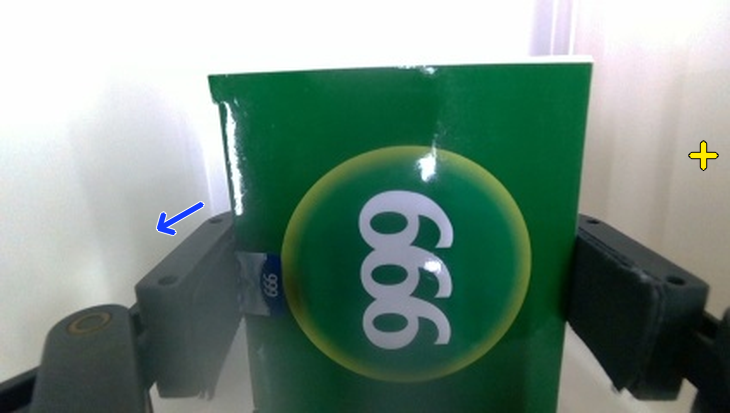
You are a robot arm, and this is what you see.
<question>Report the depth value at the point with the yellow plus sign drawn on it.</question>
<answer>Somewhere near 6.0 inches.</answer>
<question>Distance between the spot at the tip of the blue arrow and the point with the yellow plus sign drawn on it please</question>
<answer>Just about 9.4 inches.</answer>
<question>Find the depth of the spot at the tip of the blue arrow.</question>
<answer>6.9 inches from the camera.</answer>
